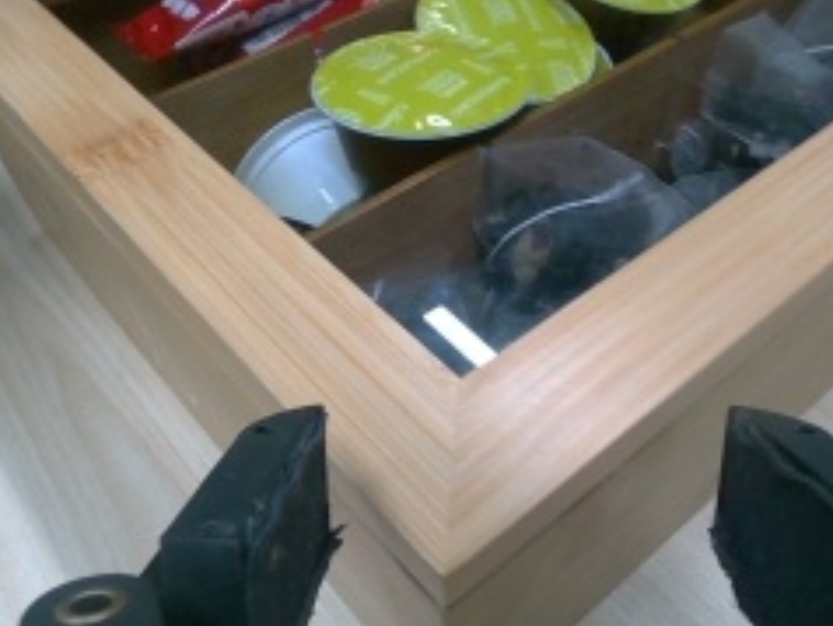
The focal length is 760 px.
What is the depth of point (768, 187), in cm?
14.7
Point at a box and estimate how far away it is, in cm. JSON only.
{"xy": [523, 470], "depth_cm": 11.1}
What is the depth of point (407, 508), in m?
0.11
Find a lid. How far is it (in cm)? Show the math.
Position in the image: (414, 85)
Edges: (313, 85), (526, 85)
Size in the image = 526 − 313 = 213 px
True size ≈ 5.1 cm
Depth = focal length × true size / size in the image = 760 × 5.1 / 213 = 18.2 cm
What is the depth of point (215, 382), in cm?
15.5
